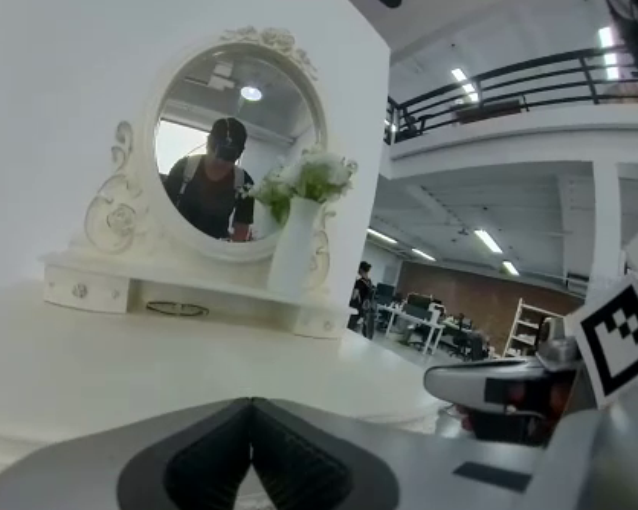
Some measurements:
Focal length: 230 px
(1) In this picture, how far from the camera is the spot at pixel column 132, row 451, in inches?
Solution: 1.5
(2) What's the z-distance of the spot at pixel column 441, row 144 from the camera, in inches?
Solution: 98.4
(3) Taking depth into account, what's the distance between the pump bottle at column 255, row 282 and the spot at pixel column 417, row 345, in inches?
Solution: Pump bottle not found.
